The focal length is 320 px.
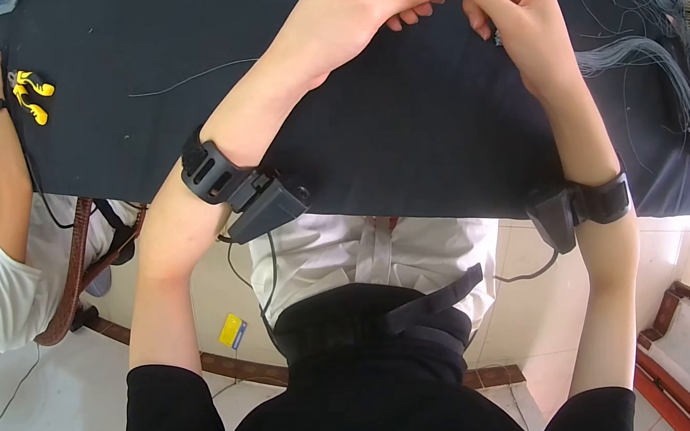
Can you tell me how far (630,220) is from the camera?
184 mm

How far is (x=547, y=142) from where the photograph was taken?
0.222m

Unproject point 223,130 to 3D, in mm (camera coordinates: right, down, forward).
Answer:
(-75, -50, 176)

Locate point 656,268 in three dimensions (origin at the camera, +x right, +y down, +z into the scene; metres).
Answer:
(1.237, 0.258, 0.780)

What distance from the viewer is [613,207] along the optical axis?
17.6 cm

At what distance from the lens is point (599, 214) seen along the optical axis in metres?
0.186

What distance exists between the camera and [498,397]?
0.870 meters

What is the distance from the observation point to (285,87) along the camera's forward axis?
16.5cm

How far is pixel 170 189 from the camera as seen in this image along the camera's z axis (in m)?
0.196

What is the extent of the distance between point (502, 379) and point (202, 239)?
3.703ft

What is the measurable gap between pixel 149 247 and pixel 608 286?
15.18 inches

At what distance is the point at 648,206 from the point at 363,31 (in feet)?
1.129

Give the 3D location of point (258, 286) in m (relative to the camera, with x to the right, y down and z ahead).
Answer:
(-0.142, 0.116, 0.493)

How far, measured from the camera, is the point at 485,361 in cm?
101.9

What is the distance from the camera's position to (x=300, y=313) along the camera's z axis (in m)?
0.423

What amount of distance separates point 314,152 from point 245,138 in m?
0.068

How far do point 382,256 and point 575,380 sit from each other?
11.89 inches
